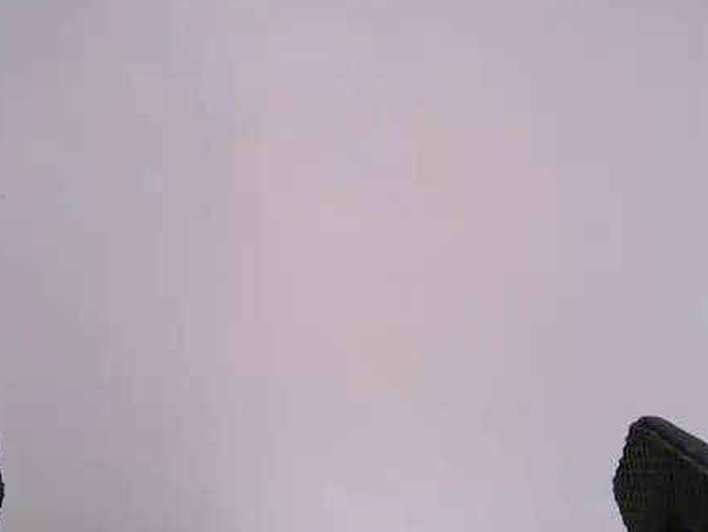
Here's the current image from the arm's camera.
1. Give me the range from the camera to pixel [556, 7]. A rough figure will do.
0.43 m.
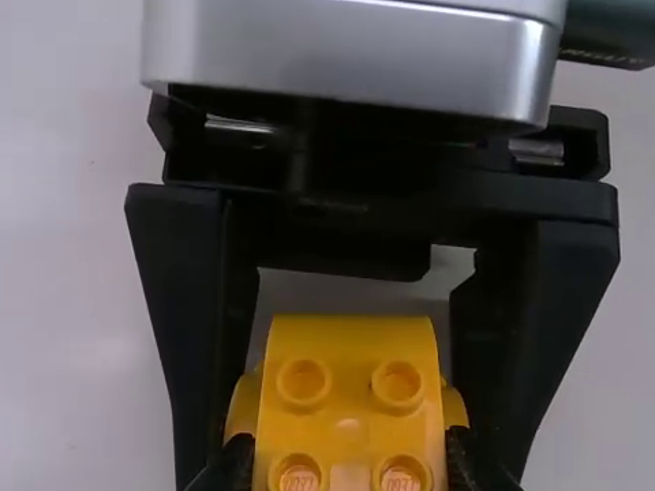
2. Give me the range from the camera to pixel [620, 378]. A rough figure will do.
0.16 m.
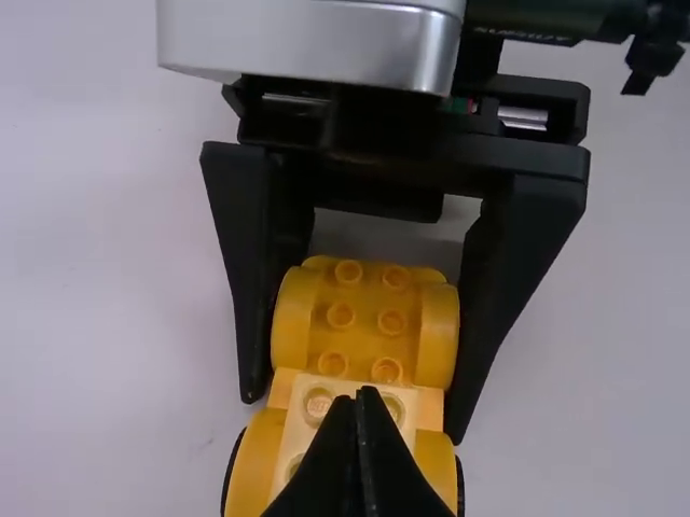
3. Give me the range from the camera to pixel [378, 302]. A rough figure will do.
0.13 m.
